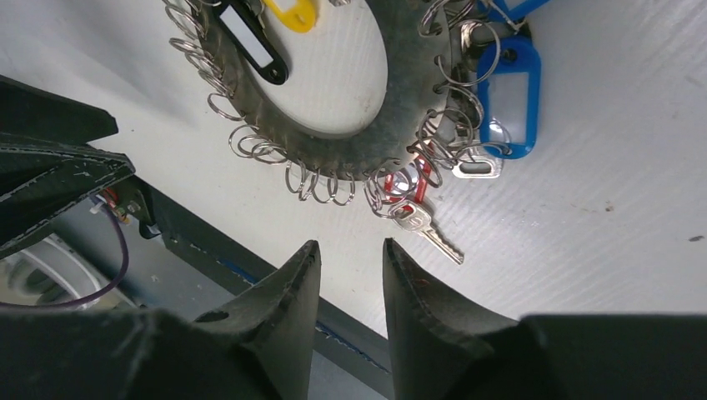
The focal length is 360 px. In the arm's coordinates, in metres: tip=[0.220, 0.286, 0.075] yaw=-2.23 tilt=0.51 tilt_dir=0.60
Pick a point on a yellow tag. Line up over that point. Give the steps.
Yellow tag: at (303, 22)
Spot straight below the gripper: (401, 175)
Error right in the image ≈ -0.052 m
Error up in the image ≈ 0.067 m
Image right, in the arm's axes = (cos(yaw), sin(yaw)) = (cos(-2.23), sin(-2.23)) = (-0.612, -0.790)
Image up, in the arm's axes = (-sin(yaw), cos(yaw)) = (0.790, -0.612)
Move = error right × image right + error up × image up = -0.052 × (-0.612, -0.790) + 0.067 × (0.790, -0.612) = (0.085, 0.000) m
New position = tip + move = (0.220, 0.286) + (0.085, 0.000) = (0.305, 0.286) m
Distance to move = √(0.085² + 0.000²) = 0.085 m
Lined up before moving (within 0.02 m)? 0.085 ≥ 0.02, so no
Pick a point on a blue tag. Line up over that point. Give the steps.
Blue tag: at (508, 124)
Spot straight below the gripper: (401, 175)
Error right in the image ≈ 0.043 m
Error up in the image ≈ 0.041 m
Image right, in the arm's axes = (cos(yaw), sin(yaw)) = (cos(-2.23), sin(-2.23)) = (-0.612, -0.790)
Image up, in the arm's axes = (-sin(yaw), cos(yaw)) = (0.790, -0.612)
Move = error right × image right + error up × image up = 0.043 × (-0.612, -0.790) + 0.041 × (0.790, -0.612) = (0.006, -0.059) m
New position = tip + move = (0.220, 0.286) + (0.006, -0.059) = (0.226, 0.227) m
Distance to move = √(0.006² + (-0.059)²) = 0.059 m
Lined up before moving (within 0.02 m)? 0.059 ≥ 0.02, so no
